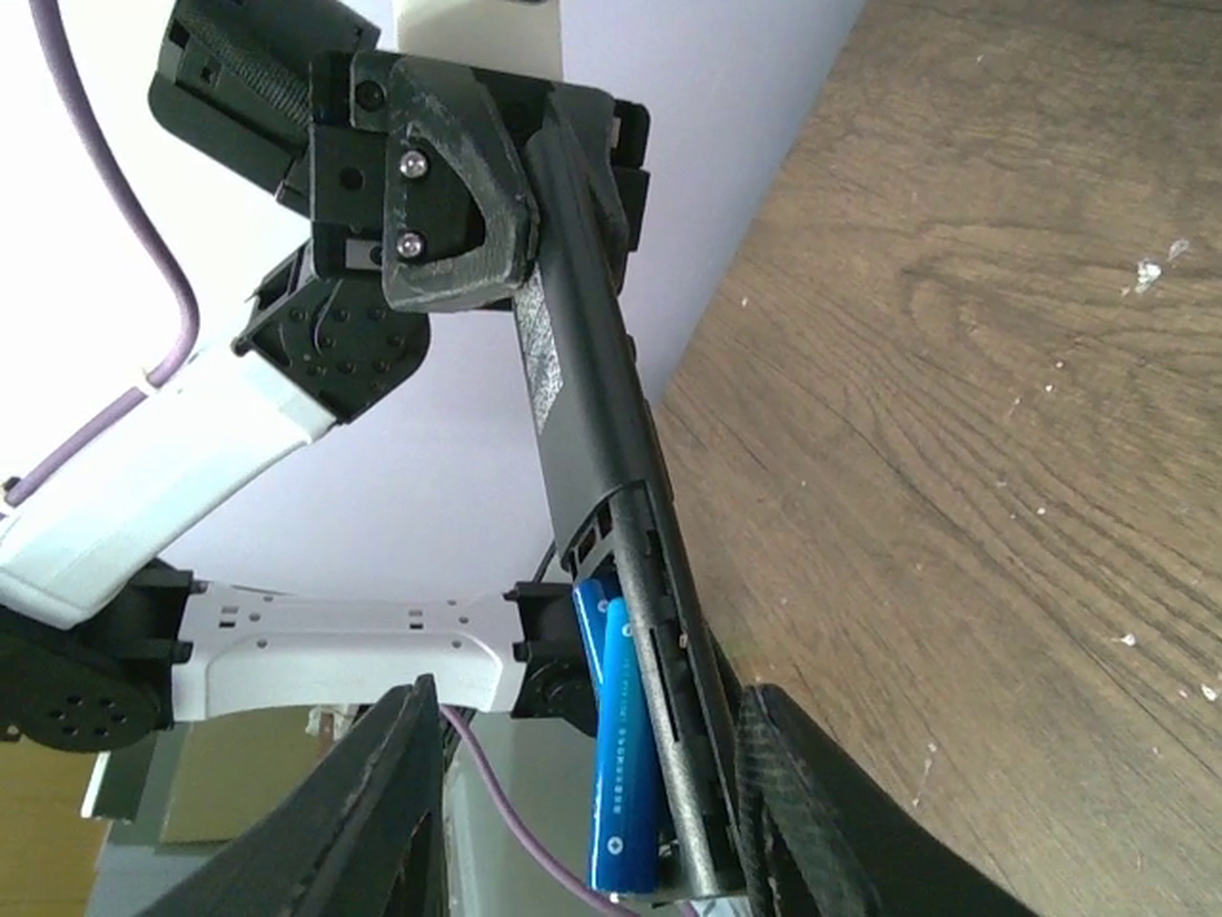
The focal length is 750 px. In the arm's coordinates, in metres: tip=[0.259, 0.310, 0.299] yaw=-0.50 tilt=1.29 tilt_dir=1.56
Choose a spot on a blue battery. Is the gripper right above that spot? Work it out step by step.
Blue battery: pixel (625, 749)
Going straight down, the gripper lands at: (660, 733)
Error right in the picture ~ -0.005 m
Error up in the picture ~ -0.001 m
Picture right, in the arm's axes = (cos(yaw), sin(yaw)) = (cos(-0.50), sin(-0.50)) = (0.878, -0.479)
Picture up, in the arm's axes = (-sin(yaw), cos(yaw)) = (0.479, 0.878)
Move = error right * picture right + error up * picture up = -0.005 * (0.878, -0.479) + (-0.001) * (0.479, 0.878) = (-0.005, 0.002) m
Goal = tip + move = (0.259, 0.310) + (-0.005, 0.002) = (0.254, 0.312) m
Length of the move = sqrt((-0.005)**2 + 0.002**2) = 0.005 m
Lined up (within 0.02 m)? 0.005 < 0.02, so yes
